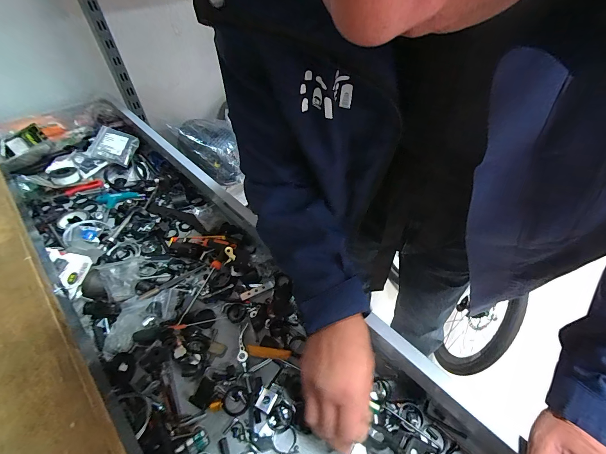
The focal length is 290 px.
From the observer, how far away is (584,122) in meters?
0.209

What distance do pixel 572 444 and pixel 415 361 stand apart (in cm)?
15.2

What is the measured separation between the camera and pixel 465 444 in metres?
0.366

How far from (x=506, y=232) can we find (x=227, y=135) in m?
0.929

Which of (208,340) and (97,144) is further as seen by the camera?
(97,144)

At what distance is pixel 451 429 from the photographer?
37.9 centimetres

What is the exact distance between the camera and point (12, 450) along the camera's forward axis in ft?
0.775

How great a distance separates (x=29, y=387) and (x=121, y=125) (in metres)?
0.759

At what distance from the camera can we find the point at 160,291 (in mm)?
507

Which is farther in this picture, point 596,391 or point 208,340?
point 208,340

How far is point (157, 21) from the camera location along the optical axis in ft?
2.827

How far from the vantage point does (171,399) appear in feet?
1.314

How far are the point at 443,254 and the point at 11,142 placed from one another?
0.964m

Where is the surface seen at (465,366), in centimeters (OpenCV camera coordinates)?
(48.5, 41.8, 85.0)

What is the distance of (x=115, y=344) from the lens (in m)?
0.442

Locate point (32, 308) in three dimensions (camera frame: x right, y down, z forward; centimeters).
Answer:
(-29.7, 9.1, 32.5)

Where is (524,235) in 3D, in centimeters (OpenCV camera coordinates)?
(23.0, 0.9, 29.8)

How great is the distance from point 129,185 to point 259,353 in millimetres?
520

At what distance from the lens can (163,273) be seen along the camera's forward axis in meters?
0.544

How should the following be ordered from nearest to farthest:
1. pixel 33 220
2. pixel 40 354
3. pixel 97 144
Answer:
pixel 40 354 → pixel 33 220 → pixel 97 144

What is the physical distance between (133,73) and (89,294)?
2.029 ft

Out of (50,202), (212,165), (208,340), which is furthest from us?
(212,165)
